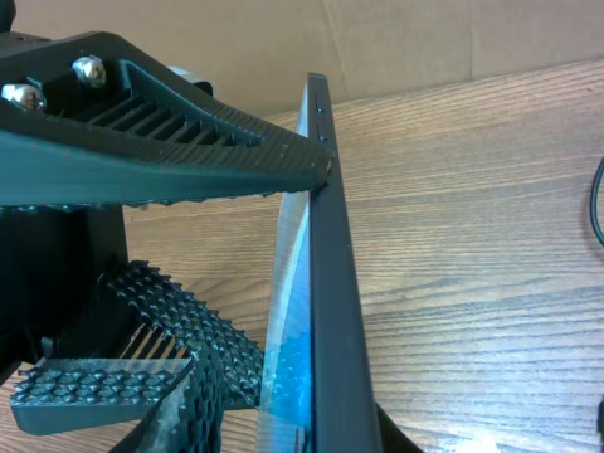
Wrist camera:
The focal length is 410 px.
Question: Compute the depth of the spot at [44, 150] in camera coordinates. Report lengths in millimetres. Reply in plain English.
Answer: The spot at [44, 150] sits 69 millimetres from the camera.

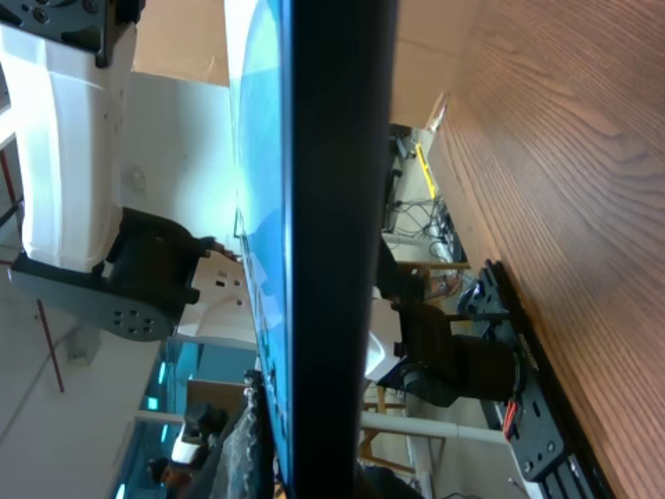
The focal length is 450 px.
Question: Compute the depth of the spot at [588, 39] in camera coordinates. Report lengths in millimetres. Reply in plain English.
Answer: The spot at [588, 39] sits 489 millimetres from the camera.

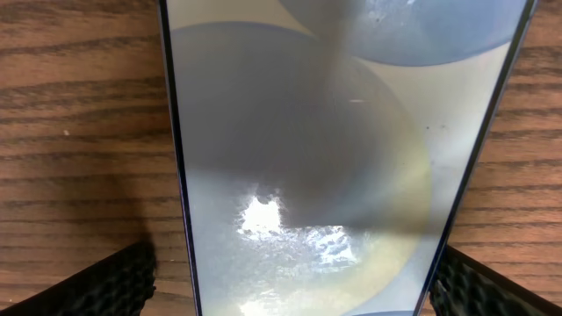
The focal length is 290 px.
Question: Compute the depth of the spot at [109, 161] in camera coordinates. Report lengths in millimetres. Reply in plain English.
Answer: The spot at [109, 161] sits 81 millimetres from the camera.

